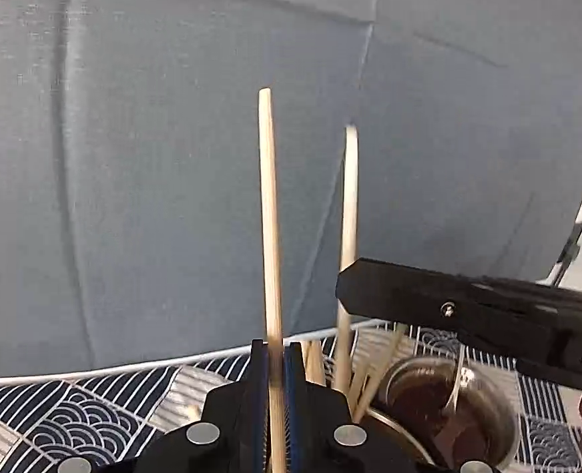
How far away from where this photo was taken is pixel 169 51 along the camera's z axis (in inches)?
8.66

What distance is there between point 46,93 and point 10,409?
0.848 feet

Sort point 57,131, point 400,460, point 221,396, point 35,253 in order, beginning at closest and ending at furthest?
point 400,460 → point 221,396 → point 57,131 → point 35,253

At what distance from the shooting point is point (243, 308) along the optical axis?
1.200ft

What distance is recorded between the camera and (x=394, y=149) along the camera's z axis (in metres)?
0.34

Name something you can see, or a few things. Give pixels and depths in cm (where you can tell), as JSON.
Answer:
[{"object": "grey padded wall", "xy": [173, 85], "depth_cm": 23.3}, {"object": "pale wooden chopstick", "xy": [271, 217]}]

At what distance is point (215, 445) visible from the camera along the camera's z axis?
74 mm

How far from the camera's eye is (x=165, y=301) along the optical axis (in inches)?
12.66

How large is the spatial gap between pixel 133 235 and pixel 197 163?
0.225ft

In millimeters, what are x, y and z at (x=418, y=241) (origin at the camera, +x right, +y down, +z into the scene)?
(139, 4, 432)

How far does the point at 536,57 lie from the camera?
1.227 feet

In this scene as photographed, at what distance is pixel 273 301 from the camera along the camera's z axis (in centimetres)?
13.4

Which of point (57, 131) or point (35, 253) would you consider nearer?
point (57, 131)

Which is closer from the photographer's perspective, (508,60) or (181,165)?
(181,165)

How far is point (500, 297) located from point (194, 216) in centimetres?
22.7

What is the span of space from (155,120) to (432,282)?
192mm

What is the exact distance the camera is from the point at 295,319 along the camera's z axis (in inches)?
16.06

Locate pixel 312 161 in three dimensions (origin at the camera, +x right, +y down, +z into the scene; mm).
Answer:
(17, -58, 313)
